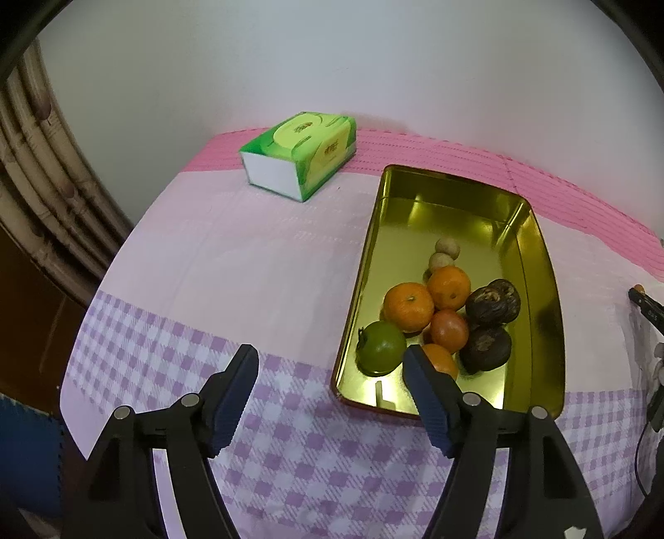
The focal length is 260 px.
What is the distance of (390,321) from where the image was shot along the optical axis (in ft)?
0.629

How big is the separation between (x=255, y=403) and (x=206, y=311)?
102mm

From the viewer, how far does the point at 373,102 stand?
352mm

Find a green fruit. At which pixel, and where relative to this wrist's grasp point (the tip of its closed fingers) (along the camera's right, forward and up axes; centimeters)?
(381, 347), offset (3.5, 3.8, -1.1)

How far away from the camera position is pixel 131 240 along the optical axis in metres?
0.298

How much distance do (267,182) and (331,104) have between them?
21.2 centimetres

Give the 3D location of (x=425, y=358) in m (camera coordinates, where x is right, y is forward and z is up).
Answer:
(0.038, 0.096, -0.031)

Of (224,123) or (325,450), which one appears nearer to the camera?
(325,450)

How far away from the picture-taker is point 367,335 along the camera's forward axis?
17.5 centimetres

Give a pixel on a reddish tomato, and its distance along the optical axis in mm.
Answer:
(449, 331), 173 mm

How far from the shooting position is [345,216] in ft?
0.916

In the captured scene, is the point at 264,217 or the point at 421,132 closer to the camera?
the point at 264,217

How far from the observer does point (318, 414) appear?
17.5 cm

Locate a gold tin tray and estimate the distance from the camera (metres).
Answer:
[544,290], 0.178 metres

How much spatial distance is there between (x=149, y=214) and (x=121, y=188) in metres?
0.641

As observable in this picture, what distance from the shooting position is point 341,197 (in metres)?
0.297

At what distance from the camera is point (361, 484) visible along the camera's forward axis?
14.4cm

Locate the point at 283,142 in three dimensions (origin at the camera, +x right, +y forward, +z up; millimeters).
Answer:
(-54, 264, 161)

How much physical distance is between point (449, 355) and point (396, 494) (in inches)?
4.47

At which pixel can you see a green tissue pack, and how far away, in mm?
[301,154], 254 mm

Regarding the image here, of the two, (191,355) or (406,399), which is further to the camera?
(191,355)
